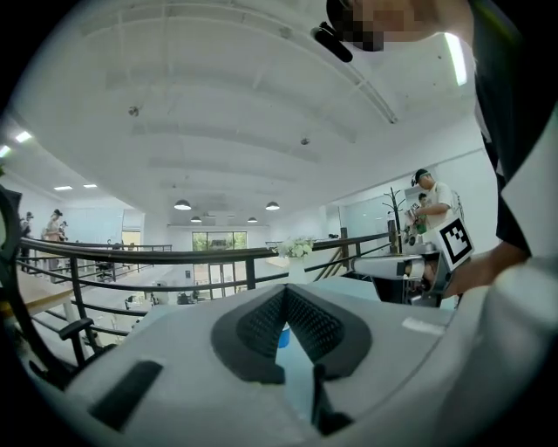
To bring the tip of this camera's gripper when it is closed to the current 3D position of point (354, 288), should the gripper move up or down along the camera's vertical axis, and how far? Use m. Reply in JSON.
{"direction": "down", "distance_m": 0.354}

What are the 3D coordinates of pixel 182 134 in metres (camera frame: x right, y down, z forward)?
(-2.447, -2.133, 2.402)

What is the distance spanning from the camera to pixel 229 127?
2.617 metres

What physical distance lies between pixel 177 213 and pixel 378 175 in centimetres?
772.7

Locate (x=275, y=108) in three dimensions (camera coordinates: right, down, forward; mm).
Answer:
(-138, -2185, 2097)

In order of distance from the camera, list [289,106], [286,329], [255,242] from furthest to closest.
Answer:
[255,242]
[289,106]
[286,329]

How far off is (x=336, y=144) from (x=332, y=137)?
0.365 metres

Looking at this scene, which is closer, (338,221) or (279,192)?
(338,221)

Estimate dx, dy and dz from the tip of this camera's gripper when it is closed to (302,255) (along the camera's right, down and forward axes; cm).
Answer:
(7.9, 10.2, 47.7)

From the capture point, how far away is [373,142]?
102.92 inches

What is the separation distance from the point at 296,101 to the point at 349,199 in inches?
147.23

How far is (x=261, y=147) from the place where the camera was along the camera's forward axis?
333.9 cm

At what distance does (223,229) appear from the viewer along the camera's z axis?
5988 millimetres

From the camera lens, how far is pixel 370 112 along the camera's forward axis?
2090 millimetres

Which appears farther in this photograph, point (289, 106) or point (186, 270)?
point (186, 270)

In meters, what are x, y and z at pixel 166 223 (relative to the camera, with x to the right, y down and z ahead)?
(-5.450, 0.119, 4.967)

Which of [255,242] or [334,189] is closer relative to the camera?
[334,189]

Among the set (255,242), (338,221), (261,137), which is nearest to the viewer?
(261,137)

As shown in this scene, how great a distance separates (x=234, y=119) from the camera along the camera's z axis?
7.922ft

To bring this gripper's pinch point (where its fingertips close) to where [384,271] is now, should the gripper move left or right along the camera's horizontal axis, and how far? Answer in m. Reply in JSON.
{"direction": "right", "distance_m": 0.132}

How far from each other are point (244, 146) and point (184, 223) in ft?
15.529

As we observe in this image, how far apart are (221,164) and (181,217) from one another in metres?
3.531

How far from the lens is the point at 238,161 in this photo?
12.994 feet

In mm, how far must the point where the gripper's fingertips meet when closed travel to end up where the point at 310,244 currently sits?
533

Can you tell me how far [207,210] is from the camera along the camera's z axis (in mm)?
5828

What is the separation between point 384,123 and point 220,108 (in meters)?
3.756

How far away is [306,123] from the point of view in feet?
8.818
